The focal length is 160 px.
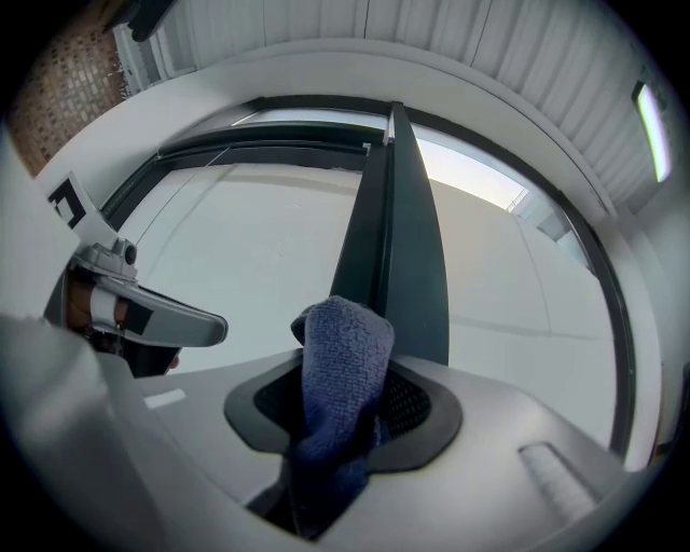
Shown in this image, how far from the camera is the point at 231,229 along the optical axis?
27.2cm

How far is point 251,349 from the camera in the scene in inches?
7.30

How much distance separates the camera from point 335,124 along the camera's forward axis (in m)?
0.291

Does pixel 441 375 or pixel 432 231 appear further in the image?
pixel 432 231

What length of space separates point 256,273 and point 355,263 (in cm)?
16.9

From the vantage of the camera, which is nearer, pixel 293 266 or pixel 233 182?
pixel 293 266

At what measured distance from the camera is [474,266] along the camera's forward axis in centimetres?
26.9

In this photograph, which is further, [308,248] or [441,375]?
[308,248]

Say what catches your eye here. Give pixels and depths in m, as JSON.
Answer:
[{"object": "dark blue cloth", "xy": [343, 378], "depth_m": 0.065}]

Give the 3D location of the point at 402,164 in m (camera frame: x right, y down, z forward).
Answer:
(0.098, -0.184, 0.241)

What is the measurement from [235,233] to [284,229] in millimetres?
96

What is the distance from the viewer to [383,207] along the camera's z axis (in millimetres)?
193

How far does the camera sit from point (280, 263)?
246mm

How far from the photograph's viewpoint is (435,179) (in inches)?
15.77

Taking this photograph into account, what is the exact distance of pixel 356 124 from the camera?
29.1cm

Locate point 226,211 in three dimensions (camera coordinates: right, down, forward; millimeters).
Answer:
(-253, -130, 293)

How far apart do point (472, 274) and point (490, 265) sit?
0.214 ft

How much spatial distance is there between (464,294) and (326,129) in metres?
0.436
